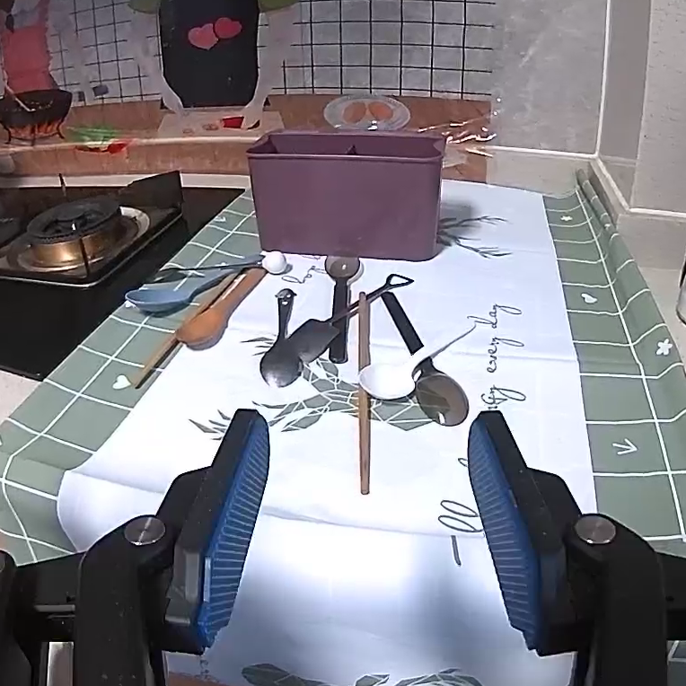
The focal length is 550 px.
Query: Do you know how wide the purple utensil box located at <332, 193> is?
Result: Close to 0.183 m.
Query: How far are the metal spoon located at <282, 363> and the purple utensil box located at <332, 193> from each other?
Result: That's roughly 0.189 m.
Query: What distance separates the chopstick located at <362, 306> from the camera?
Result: Around 0.456 m.
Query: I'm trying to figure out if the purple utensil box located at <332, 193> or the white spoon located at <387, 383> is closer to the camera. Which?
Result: That's the white spoon.
